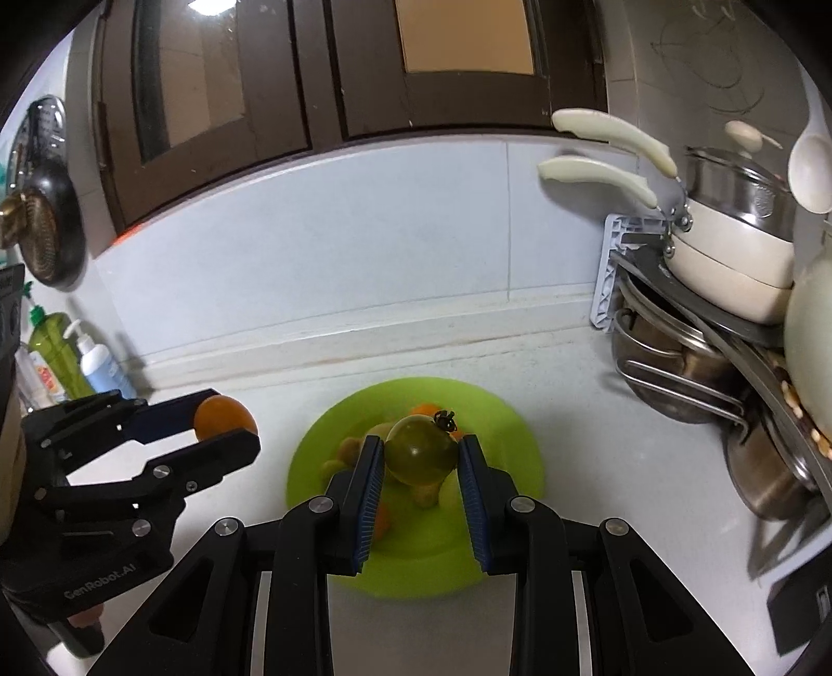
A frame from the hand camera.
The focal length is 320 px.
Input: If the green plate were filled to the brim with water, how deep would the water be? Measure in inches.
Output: 0.6
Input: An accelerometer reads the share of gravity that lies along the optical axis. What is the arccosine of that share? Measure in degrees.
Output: 55
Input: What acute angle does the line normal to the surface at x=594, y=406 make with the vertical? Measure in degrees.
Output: 0
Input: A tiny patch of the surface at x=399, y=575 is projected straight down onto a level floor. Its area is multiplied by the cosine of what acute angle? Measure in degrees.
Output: 15
